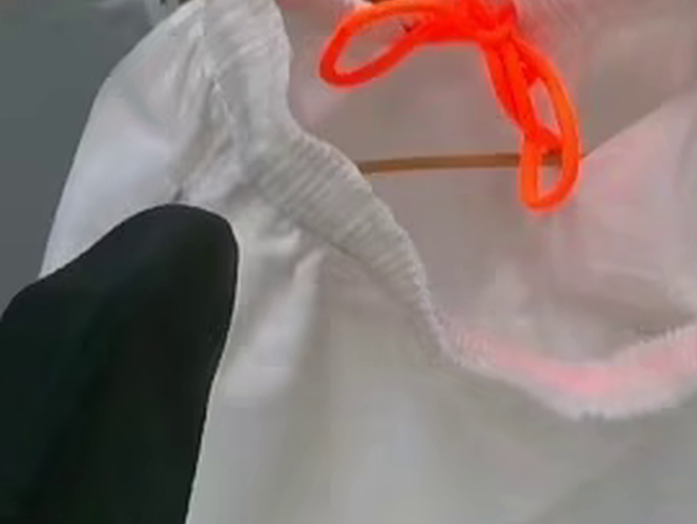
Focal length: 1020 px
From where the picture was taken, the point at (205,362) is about 10 centimetres away.
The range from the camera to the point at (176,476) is 9 centimetres.
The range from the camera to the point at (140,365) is 8 centimetres.
